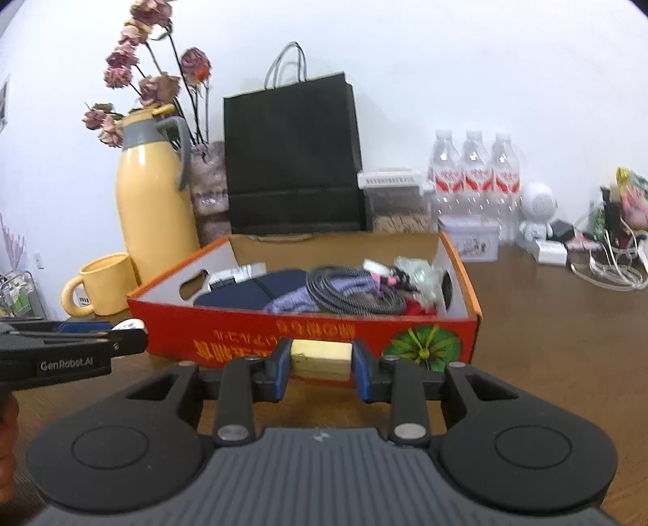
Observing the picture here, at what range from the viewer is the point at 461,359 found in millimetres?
195

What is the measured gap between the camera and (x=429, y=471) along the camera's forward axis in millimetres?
43

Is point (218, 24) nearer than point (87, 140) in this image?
Yes

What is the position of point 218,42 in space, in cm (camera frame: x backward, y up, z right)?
(-53.0, 53.8, -24.8)

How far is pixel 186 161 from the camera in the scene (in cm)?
42.0

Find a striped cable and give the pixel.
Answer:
(344, 291)

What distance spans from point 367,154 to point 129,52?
517mm

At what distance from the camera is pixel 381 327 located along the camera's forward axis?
0.653 ft

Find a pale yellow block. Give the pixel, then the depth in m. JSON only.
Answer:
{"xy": [322, 359], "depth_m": 0.123}

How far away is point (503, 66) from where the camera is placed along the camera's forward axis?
1.390ft

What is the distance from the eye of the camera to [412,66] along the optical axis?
477 millimetres

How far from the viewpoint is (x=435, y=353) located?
0.648 feet

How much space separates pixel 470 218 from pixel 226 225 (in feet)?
1.534

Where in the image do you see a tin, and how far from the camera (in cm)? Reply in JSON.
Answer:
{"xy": [472, 238], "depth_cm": 45.0}

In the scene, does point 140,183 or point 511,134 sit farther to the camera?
point 511,134

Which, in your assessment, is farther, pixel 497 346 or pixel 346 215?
pixel 346 215

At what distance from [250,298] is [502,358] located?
0.248m

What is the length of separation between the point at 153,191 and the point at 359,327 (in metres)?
0.398

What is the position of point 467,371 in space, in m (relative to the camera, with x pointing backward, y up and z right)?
(-0.082, -0.031, 0.044)

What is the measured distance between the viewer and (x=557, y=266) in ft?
1.317
